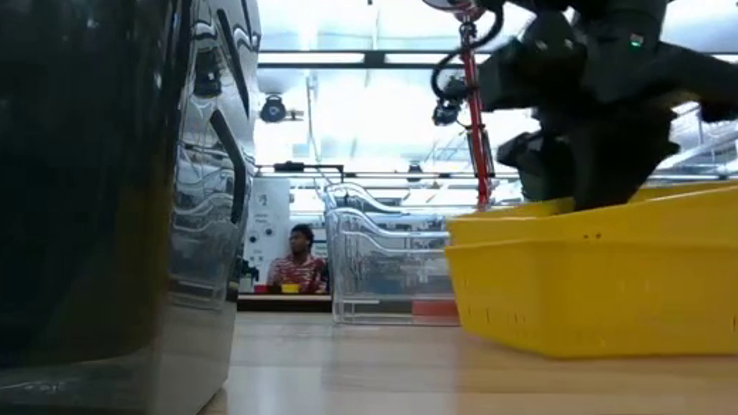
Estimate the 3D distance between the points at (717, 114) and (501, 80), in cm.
11.5
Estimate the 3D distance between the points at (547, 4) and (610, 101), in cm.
10.2
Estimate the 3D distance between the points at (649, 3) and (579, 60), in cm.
6.0
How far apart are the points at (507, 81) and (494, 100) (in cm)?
2.2
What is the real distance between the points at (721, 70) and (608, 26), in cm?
9.1
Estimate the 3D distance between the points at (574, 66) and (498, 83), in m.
0.046
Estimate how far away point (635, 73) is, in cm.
24.0
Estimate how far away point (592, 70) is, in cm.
29.3
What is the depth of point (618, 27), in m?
0.299
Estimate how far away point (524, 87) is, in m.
0.295
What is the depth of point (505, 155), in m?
0.380
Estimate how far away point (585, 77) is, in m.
0.292
